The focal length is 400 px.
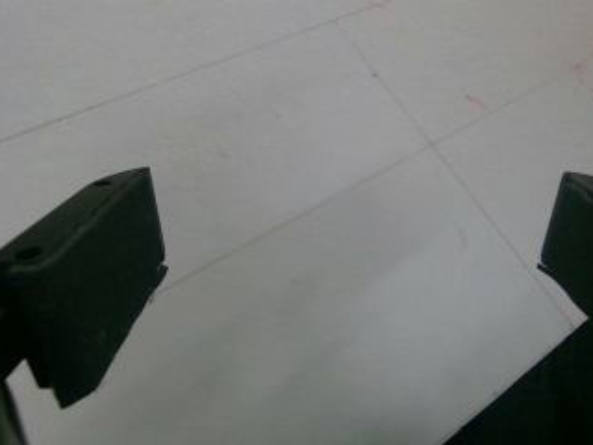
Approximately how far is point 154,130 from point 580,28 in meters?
0.27

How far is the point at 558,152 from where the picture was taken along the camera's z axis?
0.675 feet

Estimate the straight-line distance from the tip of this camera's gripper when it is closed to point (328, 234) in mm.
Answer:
72

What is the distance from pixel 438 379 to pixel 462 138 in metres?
0.12

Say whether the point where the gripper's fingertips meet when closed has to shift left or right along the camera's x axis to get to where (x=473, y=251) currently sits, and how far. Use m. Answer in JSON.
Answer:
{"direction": "right", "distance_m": 0.069}

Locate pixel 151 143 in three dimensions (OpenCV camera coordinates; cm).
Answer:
(-6.5, -3.6, 18.7)

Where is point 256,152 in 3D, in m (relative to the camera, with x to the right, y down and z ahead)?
(-0.018, -0.033, 0.190)

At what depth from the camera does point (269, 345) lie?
0.521 ft

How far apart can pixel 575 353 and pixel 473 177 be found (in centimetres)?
9.2

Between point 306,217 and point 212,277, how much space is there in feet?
0.16

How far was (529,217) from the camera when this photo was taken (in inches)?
7.47

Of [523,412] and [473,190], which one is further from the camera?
[473,190]

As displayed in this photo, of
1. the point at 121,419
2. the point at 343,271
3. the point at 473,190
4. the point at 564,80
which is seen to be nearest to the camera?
the point at 121,419

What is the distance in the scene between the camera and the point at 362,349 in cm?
16.1

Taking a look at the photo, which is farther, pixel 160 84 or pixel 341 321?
pixel 160 84

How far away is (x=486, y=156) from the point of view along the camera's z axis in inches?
7.91

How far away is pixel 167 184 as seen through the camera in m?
0.18

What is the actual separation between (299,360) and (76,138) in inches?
5.39

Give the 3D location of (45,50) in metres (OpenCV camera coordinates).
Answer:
(-0.120, -0.082, 0.202)

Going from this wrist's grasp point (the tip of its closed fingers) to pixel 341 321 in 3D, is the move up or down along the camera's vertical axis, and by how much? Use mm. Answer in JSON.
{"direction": "down", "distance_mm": 45}

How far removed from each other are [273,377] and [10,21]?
0.21 metres

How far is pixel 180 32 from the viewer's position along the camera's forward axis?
213 millimetres

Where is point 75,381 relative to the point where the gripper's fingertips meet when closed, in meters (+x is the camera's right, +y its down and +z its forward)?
(-0.050, 0.031, -0.038)

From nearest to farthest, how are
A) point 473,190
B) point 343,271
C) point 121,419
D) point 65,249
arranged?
point 65,249
point 121,419
point 343,271
point 473,190

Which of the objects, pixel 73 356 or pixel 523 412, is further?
pixel 523 412

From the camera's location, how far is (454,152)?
0.20 meters

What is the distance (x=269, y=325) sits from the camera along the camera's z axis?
0.531 feet
